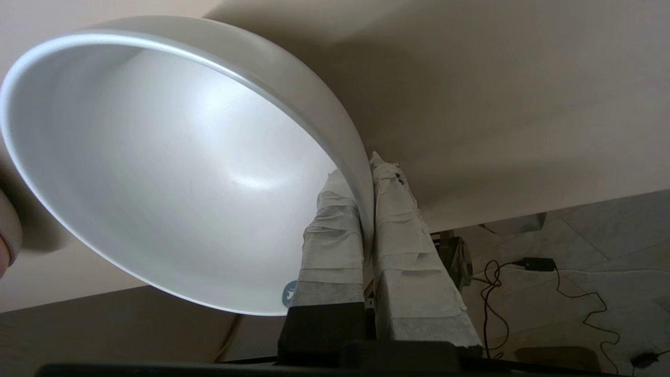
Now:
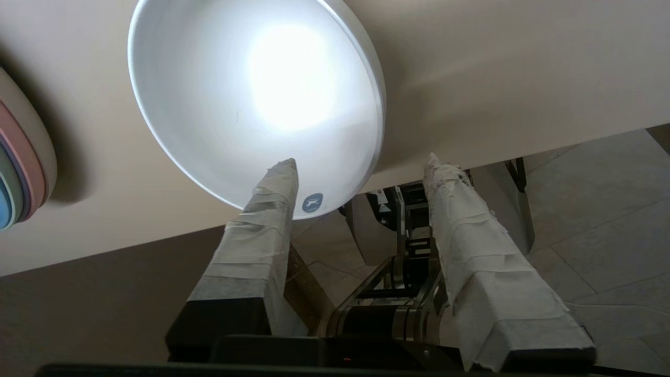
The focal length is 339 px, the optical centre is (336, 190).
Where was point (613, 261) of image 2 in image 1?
[626, 227]
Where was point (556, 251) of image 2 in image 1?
[567, 222]
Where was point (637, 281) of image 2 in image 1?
[651, 246]
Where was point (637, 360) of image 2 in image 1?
[650, 321]
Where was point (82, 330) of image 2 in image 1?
[95, 343]
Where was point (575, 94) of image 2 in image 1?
[634, 139]
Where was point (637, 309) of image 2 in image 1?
[650, 273]
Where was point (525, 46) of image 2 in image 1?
[569, 84]
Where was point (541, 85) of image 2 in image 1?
[588, 129]
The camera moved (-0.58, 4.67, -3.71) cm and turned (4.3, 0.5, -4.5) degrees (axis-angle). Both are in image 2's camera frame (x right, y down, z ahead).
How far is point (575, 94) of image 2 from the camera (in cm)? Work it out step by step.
Same point in image 1: (634, 139)
Lens distortion: small
Without the rotation = (634, 139) rotated by (-4.3, -0.5, 4.5) degrees = (629, 188)
Parallax in y = 188 - 94 = 94 px
Pixels from centre = 188 - 190 = -2 px
Depth = (focal length * move down - pixels from centre * move ahead) / parallax = (339 * 4.67 - (-2) * (-3.71)) / 94 = (1583.13 - 7.42) / 94 = 1575.71 / 94 = 16.8 cm
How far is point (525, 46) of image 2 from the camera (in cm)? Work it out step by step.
Same point in image 1: (569, 84)
Lens distortion: small
Without the rotation = (569, 84) rotated by (-4.3, -0.5, 4.5) degrees = (567, 130)
Parallax in y = 130 - 46 = 84 px
Pixels from centre = 130 - 190 = -60 px
Depth = (focal length * move down - pixels from centre * move ahead) / parallax = (339 * 4.67 - (-60) * (-3.71)) / 84 = (1583.13 - 222.6) / 84 = 1360.53 / 84 = 16.2 cm
